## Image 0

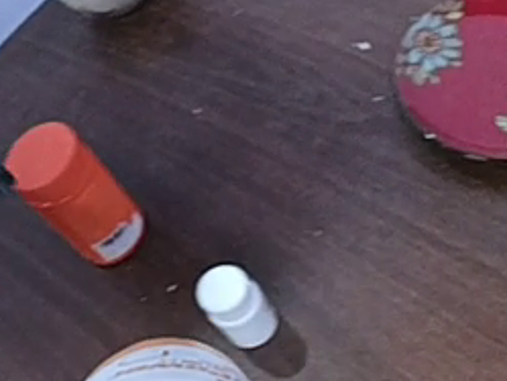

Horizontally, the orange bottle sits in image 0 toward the left.
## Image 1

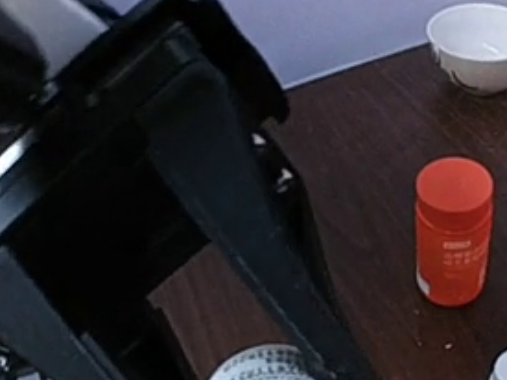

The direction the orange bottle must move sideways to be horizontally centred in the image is left.
